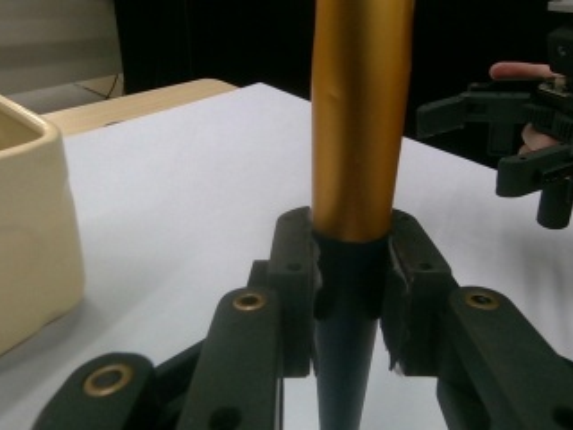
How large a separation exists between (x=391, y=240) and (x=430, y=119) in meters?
0.246

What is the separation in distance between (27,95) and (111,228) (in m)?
1.579

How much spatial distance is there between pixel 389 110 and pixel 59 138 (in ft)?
0.533

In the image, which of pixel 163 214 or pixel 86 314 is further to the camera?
pixel 163 214

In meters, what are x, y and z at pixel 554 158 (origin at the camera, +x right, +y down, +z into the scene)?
(0.145, -0.031, 0.201)

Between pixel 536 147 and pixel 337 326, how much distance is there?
255mm

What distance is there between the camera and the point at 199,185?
1.180 ft

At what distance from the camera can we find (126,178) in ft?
1.148

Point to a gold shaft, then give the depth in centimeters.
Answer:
(360,115), 6.6 centimeters

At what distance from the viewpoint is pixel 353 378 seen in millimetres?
96

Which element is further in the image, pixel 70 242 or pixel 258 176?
pixel 258 176

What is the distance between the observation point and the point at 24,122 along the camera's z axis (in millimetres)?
187

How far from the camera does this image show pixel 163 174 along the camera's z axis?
364 mm

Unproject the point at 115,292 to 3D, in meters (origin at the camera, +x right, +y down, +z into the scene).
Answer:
(-0.106, 0.048, 0.246)

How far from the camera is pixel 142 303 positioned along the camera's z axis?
0.796ft

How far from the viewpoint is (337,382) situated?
0.097 meters

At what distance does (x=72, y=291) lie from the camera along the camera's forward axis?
22.0 cm

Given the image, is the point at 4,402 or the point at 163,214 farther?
the point at 163,214
